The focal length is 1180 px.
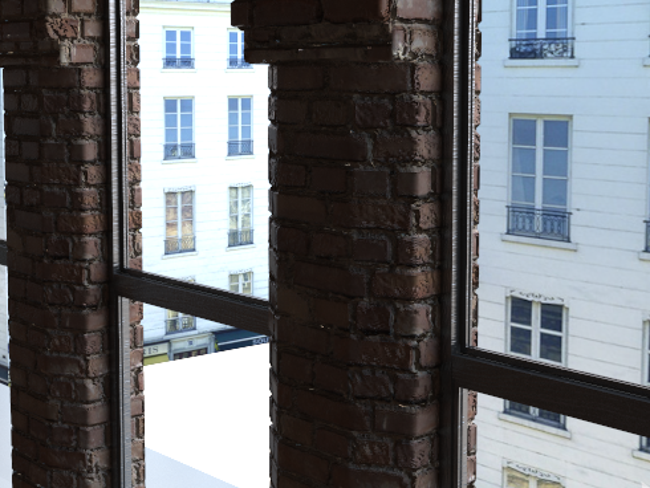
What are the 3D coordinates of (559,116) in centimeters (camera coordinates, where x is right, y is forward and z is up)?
(49, 244, 27)

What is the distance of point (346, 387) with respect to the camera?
273 cm

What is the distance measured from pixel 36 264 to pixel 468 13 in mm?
1868

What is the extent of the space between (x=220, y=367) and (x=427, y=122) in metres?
1.14

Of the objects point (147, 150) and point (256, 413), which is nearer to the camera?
point (256, 413)

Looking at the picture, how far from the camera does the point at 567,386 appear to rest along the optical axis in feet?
8.03

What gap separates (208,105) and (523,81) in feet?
3.79

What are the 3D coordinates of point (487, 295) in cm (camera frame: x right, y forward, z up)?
(36, 264, -11)

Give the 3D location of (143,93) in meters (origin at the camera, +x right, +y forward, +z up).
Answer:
(-0.56, 3.62, 0.47)

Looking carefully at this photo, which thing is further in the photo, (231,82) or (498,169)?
(231,82)

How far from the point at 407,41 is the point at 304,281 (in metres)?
0.64

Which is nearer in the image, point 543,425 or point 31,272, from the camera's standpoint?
point 543,425

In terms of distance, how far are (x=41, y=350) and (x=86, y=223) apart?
464mm

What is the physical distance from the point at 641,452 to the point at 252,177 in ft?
4.46

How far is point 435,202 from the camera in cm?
265

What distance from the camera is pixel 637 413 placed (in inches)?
91.4

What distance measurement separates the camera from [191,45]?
134 inches

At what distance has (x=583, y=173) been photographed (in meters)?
2.41

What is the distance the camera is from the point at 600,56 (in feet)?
7.69

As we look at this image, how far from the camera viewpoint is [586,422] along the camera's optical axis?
7.98ft

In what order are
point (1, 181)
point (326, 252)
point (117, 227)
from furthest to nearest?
point (1, 181), point (117, 227), point (326, 252)

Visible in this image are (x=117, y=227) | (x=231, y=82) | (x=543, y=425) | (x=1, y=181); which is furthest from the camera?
(x=1, y=181)

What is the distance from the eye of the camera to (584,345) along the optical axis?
245cm
